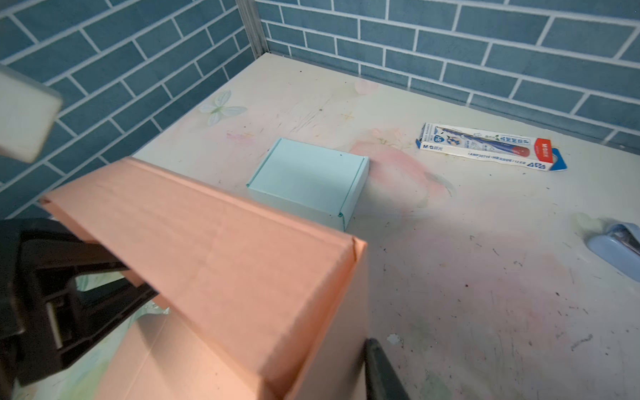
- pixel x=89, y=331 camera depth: 13.8 centimeters
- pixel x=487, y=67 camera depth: 42.0 centimeters
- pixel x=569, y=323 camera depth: 23.8 centimeters
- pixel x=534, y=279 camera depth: 26.7 centimeters
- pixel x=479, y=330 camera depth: 24.8 centimeters
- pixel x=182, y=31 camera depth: 56.8 centimeters
